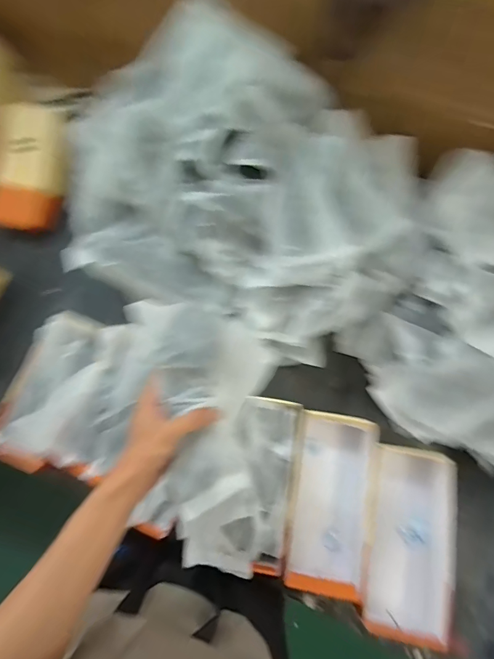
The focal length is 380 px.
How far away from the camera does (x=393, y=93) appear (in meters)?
0.71

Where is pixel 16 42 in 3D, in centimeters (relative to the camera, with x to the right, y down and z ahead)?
(-65.7, -81.9, 107.0)

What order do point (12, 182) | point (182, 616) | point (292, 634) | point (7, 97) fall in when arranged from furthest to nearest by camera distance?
point (292, 634) > point (7, 97) > point (12, 182) > point (182, 616)

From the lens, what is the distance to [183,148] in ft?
2.10

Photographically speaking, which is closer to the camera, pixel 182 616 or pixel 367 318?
pixel 182 616

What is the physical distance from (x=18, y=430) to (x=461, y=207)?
2.897 feet

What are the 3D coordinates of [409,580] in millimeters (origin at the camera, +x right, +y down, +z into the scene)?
(286, 442, 661)

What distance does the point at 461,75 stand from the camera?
0.66 metres

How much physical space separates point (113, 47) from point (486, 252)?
1.52 m

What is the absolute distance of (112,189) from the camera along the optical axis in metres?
0.79

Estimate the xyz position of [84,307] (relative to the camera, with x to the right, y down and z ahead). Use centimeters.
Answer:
(-39.0, -5.4, 89.8)

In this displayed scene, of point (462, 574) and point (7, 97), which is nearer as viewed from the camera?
point (462, 574)

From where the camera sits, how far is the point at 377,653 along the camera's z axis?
1189 millimetres

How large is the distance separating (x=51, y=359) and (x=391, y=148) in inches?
31.09

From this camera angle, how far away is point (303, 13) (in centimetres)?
63.4

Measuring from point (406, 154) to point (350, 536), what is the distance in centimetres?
73.3

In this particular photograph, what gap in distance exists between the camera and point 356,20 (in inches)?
25.51

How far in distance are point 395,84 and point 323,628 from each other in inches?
61.95

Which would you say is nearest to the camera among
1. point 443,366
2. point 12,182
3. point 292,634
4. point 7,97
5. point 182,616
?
point 182,616

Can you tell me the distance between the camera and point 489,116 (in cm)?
66.8

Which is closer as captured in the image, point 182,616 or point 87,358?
point 182,616

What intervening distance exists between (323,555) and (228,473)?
0.39m

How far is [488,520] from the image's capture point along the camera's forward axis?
0.69 metres
